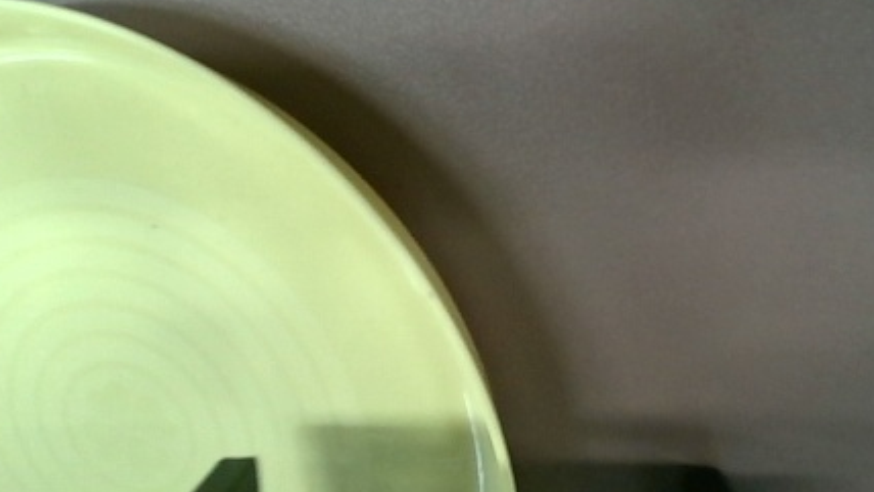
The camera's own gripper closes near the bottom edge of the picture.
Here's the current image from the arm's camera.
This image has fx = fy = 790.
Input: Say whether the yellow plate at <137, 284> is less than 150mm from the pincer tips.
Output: Yes
